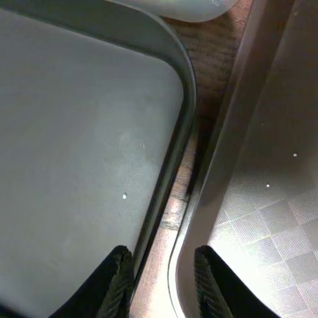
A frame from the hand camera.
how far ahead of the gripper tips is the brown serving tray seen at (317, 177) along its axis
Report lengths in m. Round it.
0.03m
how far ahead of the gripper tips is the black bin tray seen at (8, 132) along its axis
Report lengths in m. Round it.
0.06m
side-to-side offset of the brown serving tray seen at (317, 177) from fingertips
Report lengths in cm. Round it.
right: 6cm
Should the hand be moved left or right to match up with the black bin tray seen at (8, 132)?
left
